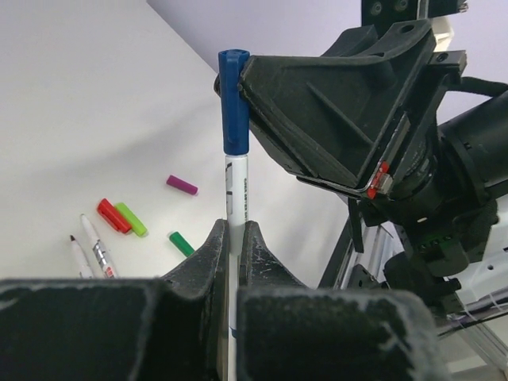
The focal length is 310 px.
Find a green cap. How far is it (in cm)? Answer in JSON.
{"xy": [138, 228], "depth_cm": 32.7}
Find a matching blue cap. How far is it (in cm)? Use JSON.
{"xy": [232, 59], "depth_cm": 11.8}
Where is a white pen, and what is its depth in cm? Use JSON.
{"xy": [101, 253], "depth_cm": 28.7}
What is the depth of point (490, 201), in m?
0.238
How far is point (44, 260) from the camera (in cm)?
26.2
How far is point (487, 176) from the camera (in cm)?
21.3
